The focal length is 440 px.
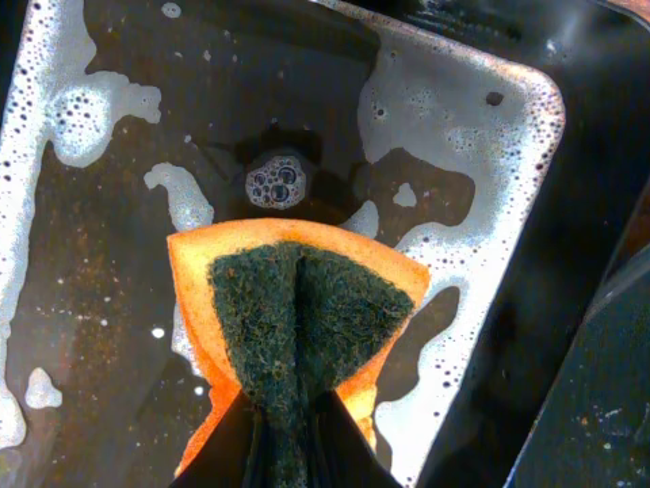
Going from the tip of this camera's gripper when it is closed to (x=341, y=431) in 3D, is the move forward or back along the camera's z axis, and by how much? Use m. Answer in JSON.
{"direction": "back", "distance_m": 0.026}

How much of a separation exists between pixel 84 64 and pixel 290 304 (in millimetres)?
103

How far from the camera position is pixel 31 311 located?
0.142 meters

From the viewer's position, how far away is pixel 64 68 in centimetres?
12.9

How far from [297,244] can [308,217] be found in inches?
1.88

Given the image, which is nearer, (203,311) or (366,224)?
(203,311)

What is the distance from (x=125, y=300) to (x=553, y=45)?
0.518 feet

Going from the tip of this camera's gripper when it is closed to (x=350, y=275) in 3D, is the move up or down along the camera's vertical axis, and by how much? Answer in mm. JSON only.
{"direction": "up", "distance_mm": 27}

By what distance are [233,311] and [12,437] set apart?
0.404ft

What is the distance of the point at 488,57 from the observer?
5.68 inches

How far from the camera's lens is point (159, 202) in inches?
5.57

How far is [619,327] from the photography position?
169mm

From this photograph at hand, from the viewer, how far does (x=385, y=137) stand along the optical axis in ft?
0.480

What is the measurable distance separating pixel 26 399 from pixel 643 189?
0.668 ft

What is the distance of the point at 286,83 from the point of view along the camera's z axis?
140 millimetres

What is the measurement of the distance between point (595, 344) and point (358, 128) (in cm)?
11.9

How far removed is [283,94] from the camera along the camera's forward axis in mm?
140

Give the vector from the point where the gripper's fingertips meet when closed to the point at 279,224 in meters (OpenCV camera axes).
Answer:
(-0.002, -0.039, 0.012)

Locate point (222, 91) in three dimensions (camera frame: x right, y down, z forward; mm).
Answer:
(-33, -48, 138)

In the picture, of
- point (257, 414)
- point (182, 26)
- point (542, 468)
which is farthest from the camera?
point (542, 468)

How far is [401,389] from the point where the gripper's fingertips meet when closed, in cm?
8.1

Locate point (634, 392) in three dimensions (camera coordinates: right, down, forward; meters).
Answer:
(0.116, 0.056, 0.175)

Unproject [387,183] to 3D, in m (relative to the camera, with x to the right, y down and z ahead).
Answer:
(0.021, -0.020, 0.149)

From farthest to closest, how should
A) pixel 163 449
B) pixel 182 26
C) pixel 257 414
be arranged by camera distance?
pixel 163 449 > pixel 182 26 > pixel 257 414

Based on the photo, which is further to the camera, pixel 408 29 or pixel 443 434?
pixel 443 434

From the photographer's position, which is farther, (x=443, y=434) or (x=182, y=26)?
(x=443, y=434)

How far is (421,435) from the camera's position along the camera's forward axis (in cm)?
16.9
